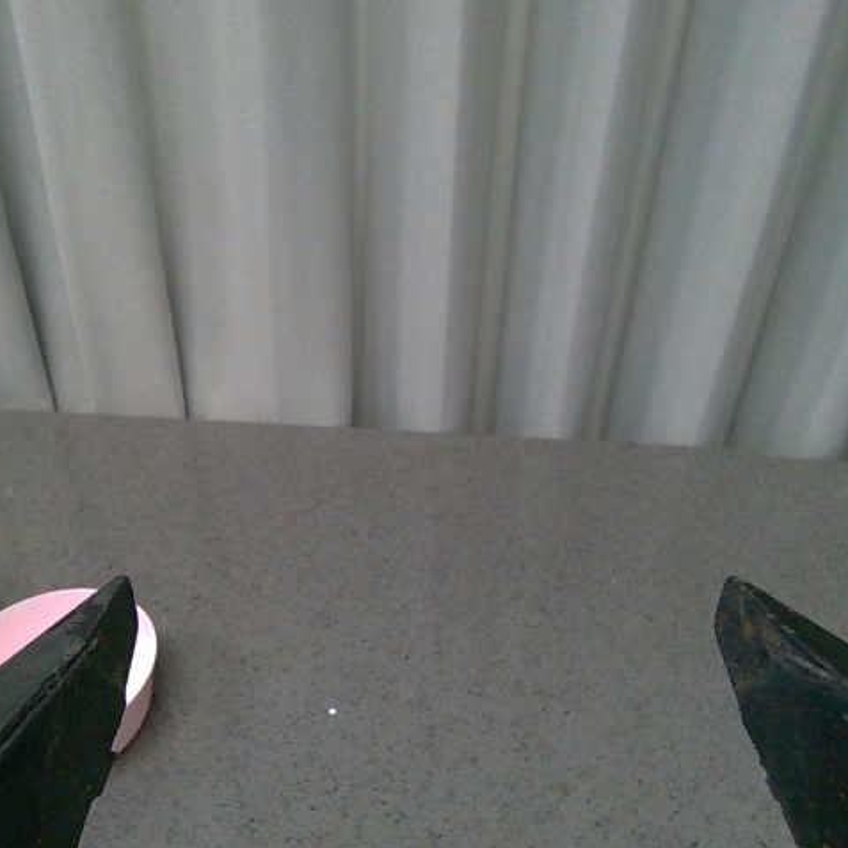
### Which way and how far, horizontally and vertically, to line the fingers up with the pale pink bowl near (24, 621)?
left by 0.217 m and down by 0.253 m

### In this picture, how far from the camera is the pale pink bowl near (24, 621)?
approx. 0.442 m

